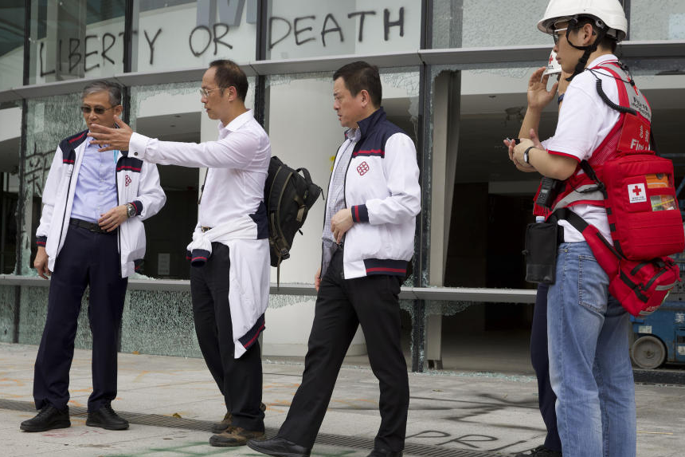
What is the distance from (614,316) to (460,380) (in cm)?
470

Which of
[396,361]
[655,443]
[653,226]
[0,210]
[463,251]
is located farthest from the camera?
[463,251]

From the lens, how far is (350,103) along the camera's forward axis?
171 inches

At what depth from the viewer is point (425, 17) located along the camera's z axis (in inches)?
337

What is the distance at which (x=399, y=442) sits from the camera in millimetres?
4130

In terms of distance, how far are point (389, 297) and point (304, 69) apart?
5.30 meters

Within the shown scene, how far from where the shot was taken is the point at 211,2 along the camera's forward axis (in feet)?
31.7

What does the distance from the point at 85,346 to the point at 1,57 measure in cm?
378

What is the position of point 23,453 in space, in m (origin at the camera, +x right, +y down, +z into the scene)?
(-1.45, 1.02, 4.27)

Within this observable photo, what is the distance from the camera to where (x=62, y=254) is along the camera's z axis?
4.99m

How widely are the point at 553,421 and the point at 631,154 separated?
145 cm

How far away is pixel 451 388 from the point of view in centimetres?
740

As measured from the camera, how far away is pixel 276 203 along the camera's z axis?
4.72 meters

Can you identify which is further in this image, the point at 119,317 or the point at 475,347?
the point at 475,347

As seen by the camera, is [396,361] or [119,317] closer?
[396,361]

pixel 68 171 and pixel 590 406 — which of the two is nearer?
pixel 590 406

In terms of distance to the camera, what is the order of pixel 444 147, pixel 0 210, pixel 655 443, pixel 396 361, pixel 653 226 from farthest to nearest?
pixel 0 210 → pixel 444 147 → pixel 655 443 → pixel 396 361 → pixel 653 226

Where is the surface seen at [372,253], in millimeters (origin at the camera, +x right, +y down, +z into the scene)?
(131, 108, 4101)

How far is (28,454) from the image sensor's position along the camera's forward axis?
4249 mm

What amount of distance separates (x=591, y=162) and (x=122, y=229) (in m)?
2.73

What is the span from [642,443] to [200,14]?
6.60 metres

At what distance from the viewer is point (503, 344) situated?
12.2m

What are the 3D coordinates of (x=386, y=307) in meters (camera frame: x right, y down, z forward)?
(0.20, 0.35, 4.15)
